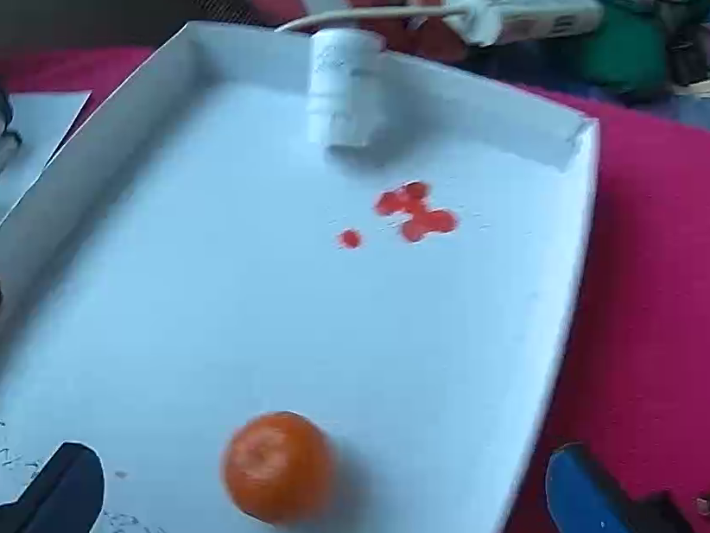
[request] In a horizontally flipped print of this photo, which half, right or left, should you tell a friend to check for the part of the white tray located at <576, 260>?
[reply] left
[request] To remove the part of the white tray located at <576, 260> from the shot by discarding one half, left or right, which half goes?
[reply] right
